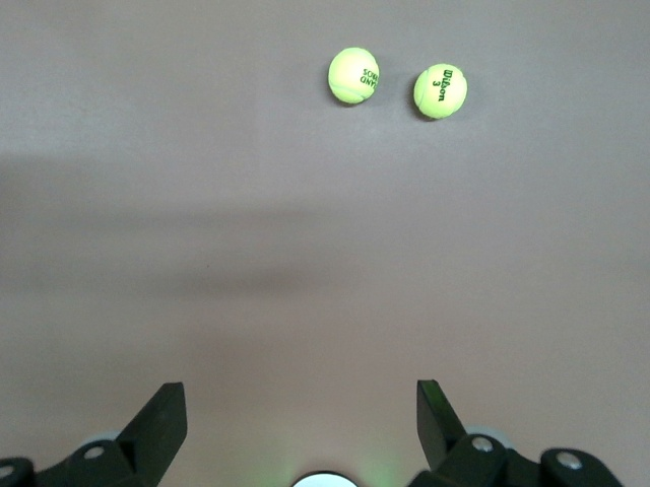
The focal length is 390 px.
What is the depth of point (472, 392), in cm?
66.4
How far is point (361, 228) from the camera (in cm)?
60.5
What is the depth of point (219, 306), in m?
0.639
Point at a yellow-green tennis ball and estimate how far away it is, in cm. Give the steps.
Location: (441, 86)
Edges: (440, 64), (440, 118)
Size in the image = 118 - 64 = 54 px
True size ≈ 6.7 cm
Depth = focal length · true size / size in the image = 390 · 6.7 / 54 = 48.4 cm
